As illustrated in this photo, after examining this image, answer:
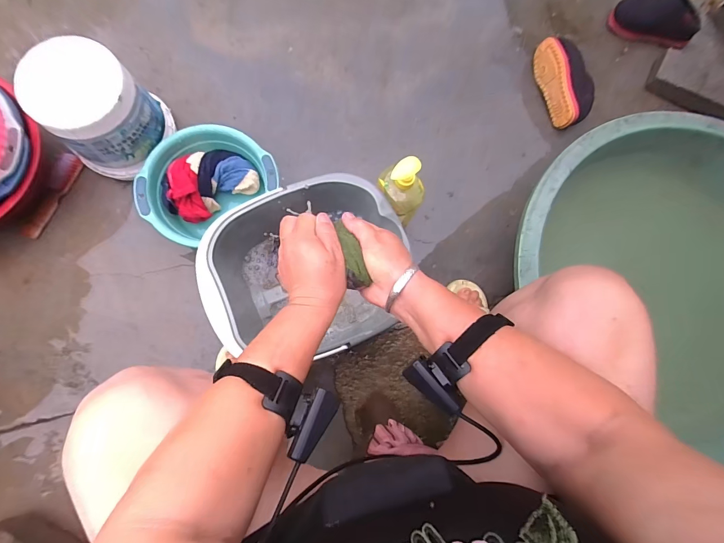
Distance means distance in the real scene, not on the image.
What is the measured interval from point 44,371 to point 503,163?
1.137m

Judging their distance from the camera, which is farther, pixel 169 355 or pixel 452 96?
pixel 452 96

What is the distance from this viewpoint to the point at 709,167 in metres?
0.741

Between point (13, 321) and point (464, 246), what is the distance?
1.015 meters

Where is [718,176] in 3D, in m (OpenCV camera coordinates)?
(0.765, -0.205, 0.741)

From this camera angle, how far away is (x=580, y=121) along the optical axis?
84.5cm

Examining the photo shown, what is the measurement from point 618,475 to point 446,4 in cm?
110.4

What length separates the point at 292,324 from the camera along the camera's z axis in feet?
1.137

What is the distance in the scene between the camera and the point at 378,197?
2.158 ft

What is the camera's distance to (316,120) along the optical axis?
86.1cm

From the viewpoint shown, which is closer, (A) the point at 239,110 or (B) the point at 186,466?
(B) the point at 186,466

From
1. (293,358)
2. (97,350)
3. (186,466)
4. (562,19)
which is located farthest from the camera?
(562,19)

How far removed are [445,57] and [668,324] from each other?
879mm

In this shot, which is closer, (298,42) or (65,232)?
(65,232)

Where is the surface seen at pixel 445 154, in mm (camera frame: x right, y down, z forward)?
(206, -289, 851)

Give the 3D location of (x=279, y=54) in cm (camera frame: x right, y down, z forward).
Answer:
(-20.7, -54.7, 87.5)

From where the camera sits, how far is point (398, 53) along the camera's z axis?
0.883 meters

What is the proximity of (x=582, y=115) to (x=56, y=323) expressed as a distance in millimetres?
1288

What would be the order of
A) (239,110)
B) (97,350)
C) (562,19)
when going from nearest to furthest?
(97,350) → (239,110) → (562,19)

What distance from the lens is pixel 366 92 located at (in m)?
0.873

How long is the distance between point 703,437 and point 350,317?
862 mm

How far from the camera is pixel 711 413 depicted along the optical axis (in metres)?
0.782

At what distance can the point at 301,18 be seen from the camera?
0.889 metres
